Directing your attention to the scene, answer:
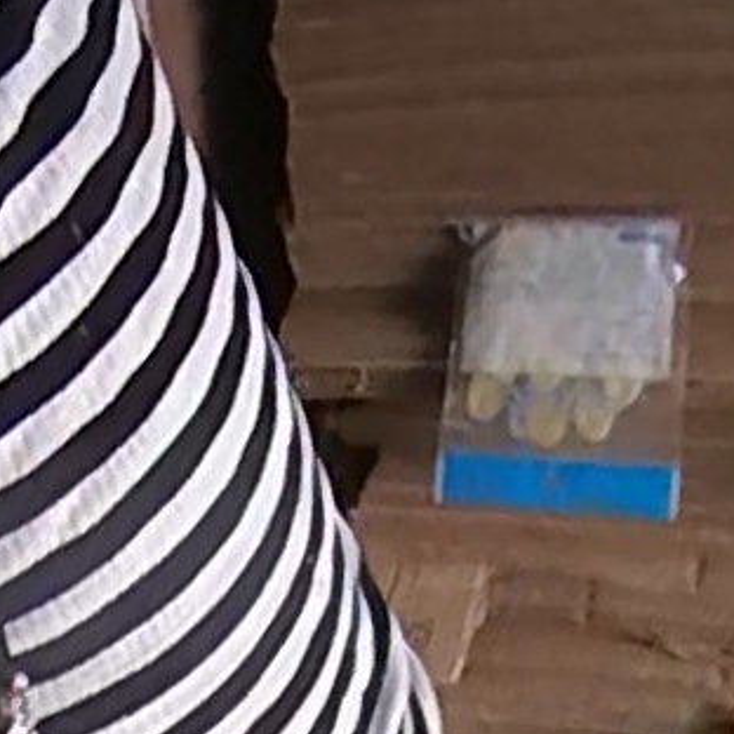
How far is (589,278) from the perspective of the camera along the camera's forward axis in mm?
866

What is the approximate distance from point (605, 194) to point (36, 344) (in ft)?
2.275

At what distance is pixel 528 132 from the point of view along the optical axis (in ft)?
2.831

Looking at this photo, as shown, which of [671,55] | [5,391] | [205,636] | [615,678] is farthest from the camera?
[615,678]

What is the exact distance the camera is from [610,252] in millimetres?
867

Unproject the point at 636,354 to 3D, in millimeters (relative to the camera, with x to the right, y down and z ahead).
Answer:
(150, -7, 850)

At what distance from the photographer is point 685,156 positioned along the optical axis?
838 mm

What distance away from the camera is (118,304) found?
0.205 metres

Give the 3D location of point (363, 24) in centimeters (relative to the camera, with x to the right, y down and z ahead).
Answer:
(-0.3, -20.7, 91.0)

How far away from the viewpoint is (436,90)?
889mm

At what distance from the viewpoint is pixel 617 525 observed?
3.005 ft

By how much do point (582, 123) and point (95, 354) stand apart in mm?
683

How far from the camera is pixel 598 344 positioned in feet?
2.809

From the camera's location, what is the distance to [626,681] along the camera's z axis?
0.910 metres

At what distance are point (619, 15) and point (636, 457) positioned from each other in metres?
0.242

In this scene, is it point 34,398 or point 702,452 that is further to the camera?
point 702,452

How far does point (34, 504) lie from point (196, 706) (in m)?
0.052

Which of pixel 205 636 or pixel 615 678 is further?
pixel 615 678

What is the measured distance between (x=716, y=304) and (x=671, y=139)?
0.095 metres

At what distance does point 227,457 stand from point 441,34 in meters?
0.690

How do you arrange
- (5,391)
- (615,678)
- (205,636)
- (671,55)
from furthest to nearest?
(615,678), (671,55), (205,636), (5,391)

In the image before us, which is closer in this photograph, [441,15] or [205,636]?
[205,636]

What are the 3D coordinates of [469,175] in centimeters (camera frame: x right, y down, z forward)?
(5.9, -11.2, 88.6)
